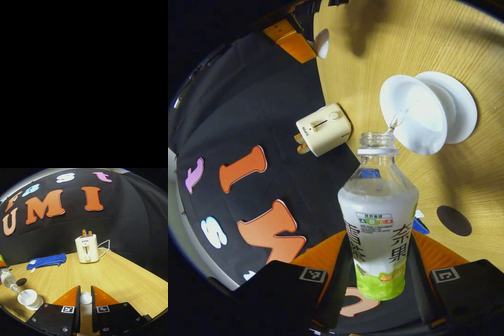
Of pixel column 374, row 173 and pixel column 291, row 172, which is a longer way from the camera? Pixel column 291, row 172
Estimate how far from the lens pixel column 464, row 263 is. About 5.2 cm
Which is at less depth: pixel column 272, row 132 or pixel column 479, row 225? Pixel column 479, row 225
